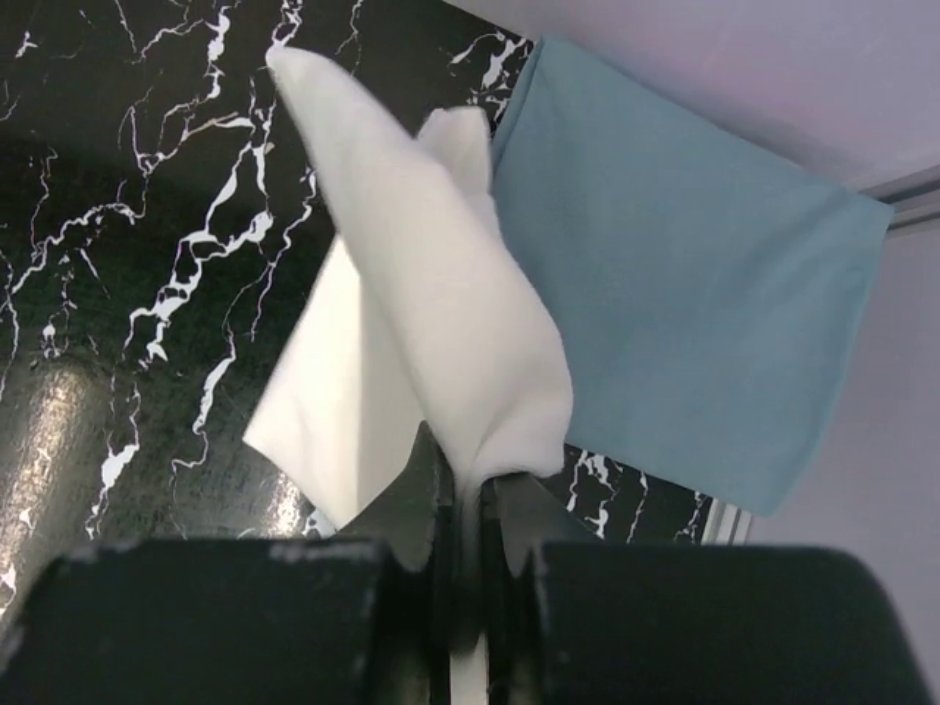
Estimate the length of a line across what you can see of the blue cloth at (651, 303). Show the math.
Physical size ≈ 21.1 cm
Endpoints: (591, 449), (723, 131)
Size in the image = sqrt((723 - 591)^2 + (449 - 131)^2) = 344 px
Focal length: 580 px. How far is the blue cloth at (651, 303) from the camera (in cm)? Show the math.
Depth = focal length * physical size / size in the image = 580 * 21.1 / 344 = 35.6 cm
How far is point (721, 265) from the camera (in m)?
0.339
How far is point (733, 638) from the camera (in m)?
0.030
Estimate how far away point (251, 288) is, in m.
0.349
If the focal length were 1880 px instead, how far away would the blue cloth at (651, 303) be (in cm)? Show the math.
Depth = focal length * physical size / size in the image = 1880 * 21.1 / 344 = 115.3 cm
